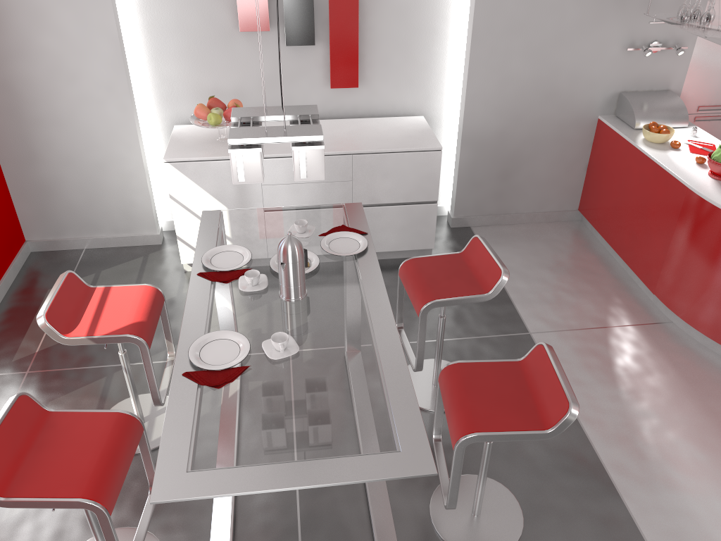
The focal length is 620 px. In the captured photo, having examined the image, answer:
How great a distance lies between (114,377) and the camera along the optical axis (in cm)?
354

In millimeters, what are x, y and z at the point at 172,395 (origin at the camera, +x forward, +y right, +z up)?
(2031, -613, -407)

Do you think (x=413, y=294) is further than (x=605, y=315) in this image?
No

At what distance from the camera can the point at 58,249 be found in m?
4.68

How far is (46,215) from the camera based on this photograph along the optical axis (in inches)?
179

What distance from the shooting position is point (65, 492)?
6.64ft

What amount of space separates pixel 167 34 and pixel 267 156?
3.64 ft

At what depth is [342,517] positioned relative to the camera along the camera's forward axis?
280 cm

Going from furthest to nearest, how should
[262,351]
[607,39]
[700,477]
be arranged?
[607,39] > [700,477] > [262,351]

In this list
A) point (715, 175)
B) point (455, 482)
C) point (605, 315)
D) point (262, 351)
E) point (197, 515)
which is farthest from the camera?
point (605, 315)

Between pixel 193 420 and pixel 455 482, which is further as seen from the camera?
pixel 455 482

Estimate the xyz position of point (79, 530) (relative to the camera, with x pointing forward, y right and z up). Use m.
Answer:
(2.73, -1.23, -1.14)

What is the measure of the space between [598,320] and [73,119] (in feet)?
12.2

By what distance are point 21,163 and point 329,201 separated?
7.05ft

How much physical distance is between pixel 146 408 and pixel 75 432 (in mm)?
1107

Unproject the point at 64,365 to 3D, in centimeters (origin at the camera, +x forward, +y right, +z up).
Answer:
(362, -172, -55)

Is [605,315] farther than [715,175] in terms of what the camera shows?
Yes

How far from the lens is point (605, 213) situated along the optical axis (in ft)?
15.2

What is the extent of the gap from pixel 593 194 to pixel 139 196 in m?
3.42

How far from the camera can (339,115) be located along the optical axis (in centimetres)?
462

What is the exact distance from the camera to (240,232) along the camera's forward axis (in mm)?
2925

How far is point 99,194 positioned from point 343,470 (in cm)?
346

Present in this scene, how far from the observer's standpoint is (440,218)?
515 centimetres
